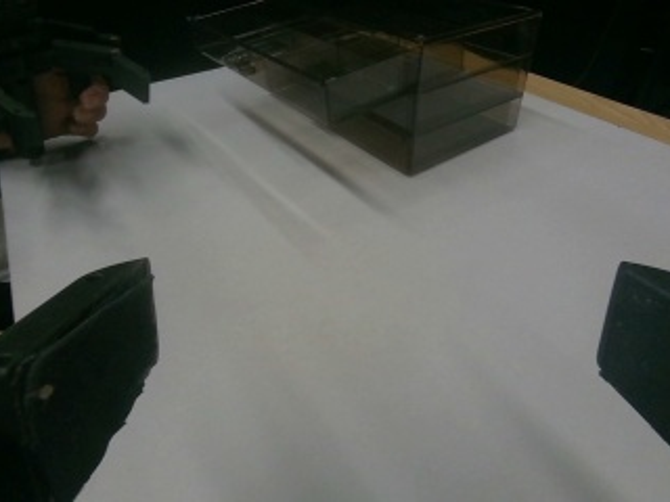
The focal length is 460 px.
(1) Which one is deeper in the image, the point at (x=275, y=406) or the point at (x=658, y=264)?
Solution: The point at (x=658, y=264) is further.
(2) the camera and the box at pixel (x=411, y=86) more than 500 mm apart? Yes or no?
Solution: no
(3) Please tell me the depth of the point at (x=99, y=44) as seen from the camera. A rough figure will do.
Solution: It's about 360 mm away.
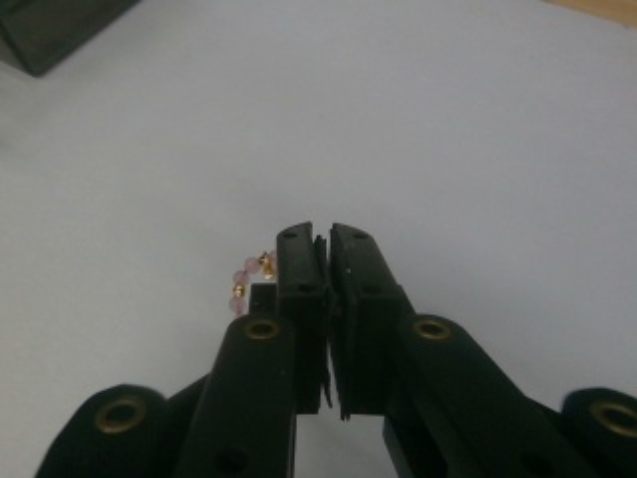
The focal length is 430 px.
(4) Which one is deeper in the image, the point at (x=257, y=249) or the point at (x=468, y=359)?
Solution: The point at (x=257, y=249) is further.
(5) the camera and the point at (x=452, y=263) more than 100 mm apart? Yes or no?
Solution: yes
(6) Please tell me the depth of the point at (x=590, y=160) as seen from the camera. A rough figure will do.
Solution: It's about 206 mm away.
